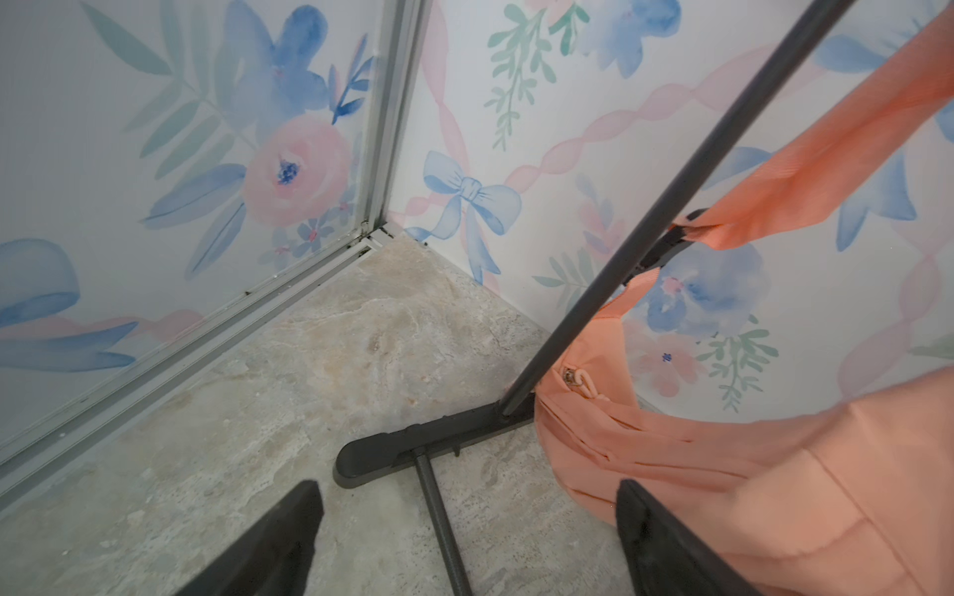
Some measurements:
To aim directly at the low crossbar seen at <441, 516>, the end effector must shift, in its own camera frame, down.
Seen from the wrist camera, the low crossbar seen at <441, 516> is offset from the fingertips by 2.3 cm left.
The axial distance from the jaws to the low crossbar seen at <441, 516> is 10.1 cm.
